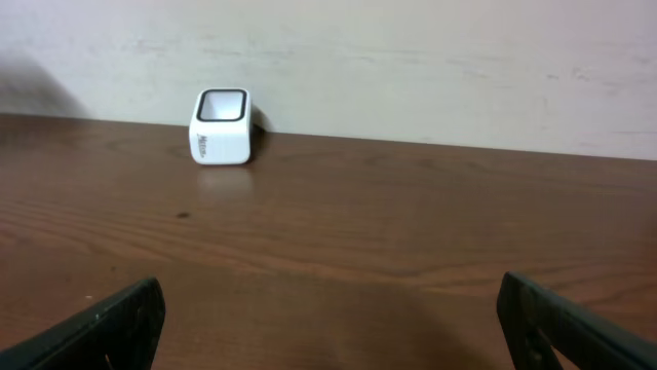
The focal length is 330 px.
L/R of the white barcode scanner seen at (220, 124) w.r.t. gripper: left
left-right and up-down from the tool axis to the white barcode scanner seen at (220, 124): 0.155 meters to the left; 0.051 meters down
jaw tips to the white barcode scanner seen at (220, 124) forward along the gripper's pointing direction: 0.399 meters
